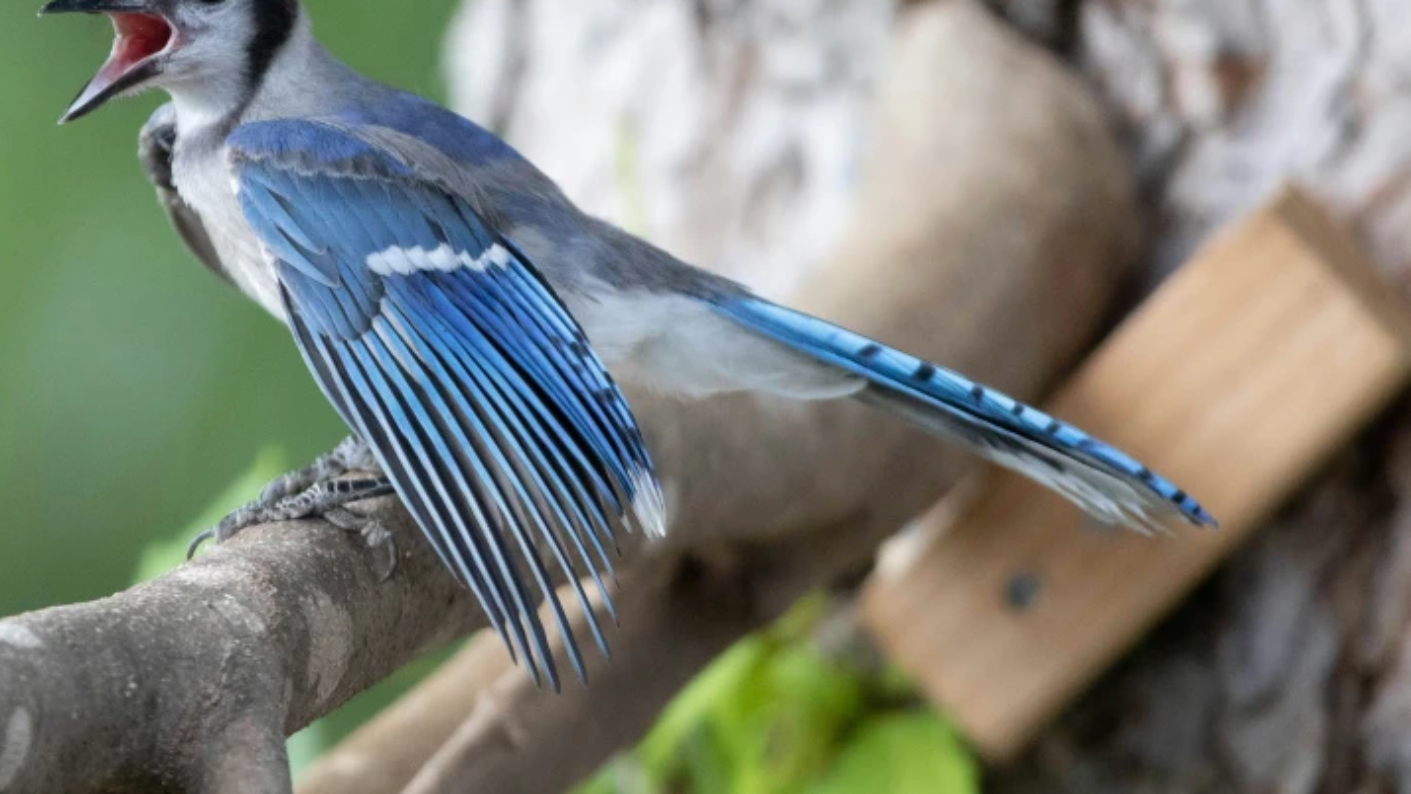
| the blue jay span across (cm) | 7.9 |
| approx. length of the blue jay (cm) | 26.0 |
